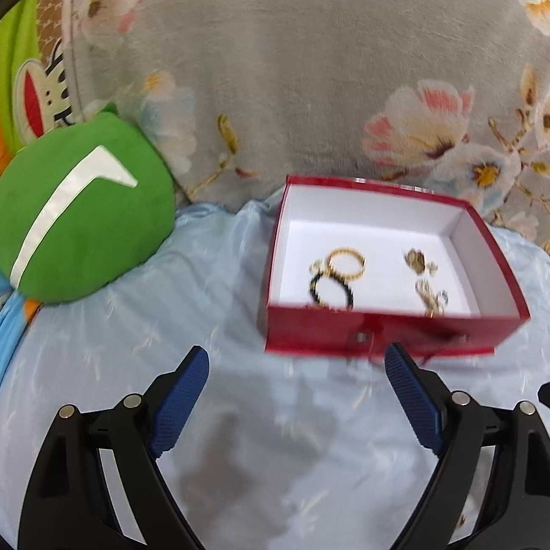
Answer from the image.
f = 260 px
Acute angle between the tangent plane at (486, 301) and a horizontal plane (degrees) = 87 deg
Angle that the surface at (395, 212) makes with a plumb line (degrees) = 5 deg
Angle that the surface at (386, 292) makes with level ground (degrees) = 6 deg
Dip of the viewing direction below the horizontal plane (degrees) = 44 deg
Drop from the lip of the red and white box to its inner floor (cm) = 9.1 cm
